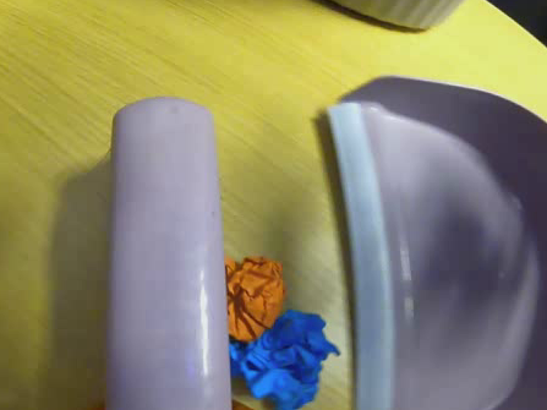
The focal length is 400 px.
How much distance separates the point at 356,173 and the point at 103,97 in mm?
129

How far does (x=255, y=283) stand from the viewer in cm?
14.6

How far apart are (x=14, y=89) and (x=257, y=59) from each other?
0.133 m

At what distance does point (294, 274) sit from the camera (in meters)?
0.164

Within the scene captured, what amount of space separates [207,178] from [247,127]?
0.071 m

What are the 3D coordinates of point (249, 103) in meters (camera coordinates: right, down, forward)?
(-0.010, -0.058, 0.193)

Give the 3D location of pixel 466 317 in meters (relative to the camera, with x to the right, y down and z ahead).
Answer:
(0.106, 0.062, 0.181)

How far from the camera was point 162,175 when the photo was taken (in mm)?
116

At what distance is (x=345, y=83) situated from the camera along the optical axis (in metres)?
0.223

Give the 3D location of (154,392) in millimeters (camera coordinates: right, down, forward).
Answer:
(-29, 57, 89)

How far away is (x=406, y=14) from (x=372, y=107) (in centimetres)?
11.3

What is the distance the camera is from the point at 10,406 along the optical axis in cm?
10.4

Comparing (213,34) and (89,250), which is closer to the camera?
(89,250)

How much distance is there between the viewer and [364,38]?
25.1 cm

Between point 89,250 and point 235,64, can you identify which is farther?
point 235,64

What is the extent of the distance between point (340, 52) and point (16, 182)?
0.209 meters

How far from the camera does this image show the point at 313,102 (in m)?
0.207

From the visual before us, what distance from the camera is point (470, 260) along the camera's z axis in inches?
7.66

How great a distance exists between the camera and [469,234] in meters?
0.201

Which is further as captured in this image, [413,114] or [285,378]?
[413,114]

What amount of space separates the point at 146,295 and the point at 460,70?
0.304m
